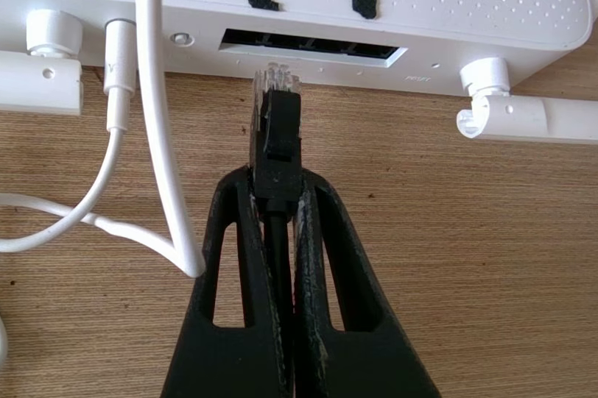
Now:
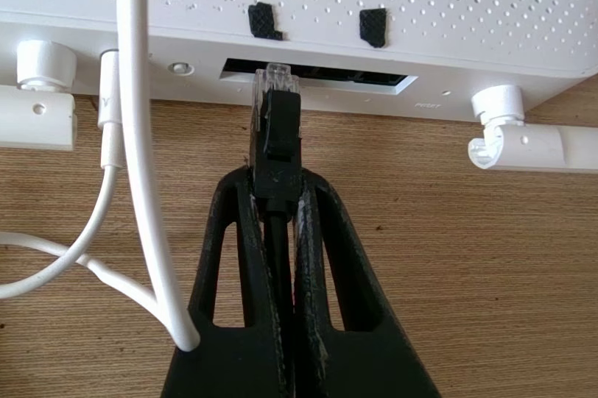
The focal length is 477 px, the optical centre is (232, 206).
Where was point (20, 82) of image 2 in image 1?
[30, 49]
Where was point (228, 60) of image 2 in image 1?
[227, 31]
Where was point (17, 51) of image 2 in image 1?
[26, 19]
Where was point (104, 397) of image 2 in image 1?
[110, 350]
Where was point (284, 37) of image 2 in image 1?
[280, 7]
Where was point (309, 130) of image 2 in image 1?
[305, 103]
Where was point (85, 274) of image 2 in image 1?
[91, 235]
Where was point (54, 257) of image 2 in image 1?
[62, 217]
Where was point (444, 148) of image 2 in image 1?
[434, 121]
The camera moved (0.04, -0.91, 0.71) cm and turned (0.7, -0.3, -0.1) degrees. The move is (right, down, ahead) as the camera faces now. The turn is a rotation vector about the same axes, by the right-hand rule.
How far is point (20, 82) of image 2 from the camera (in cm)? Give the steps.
In image 1: (30, 49)
Lens distortion: small
With the camera's turn undone = (30, 49) rotated by (-0.7, 0.3, 0.1) degrees = (34, 55)
Disparity in y = 55 - 82 = -27 px
Pixels from centre = 55 - 206 = -151 px
Depth = (focal length * move down - pixels from centre * move ahead) / disparity = (477 * (-0.91) - (-151) * 0.71) / (-27) = (-434.07 - (-107.21)) / (-27) = -326.86 / (-27) = 12.1 cm
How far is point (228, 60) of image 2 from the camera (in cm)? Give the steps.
In image 1: (227, 31)
Lens distortion: small
With the camera's turn undone = (227, 31) rotated by (-0.7, 0.3, 0.1) degrees = (230, 38)
Disparity in y = 38 - 60 = -22 px
Pixels from centre = 38 - 206 = -168 px
Depth = (focal length * move down - pixels from centre * move ahead) / disparity = (477 * (-0.91) - (-168) * 0.71) / (-22) = (-434.07 - (-119.28)) / (-22) = -314.79 / (-22) = 14.3 cm
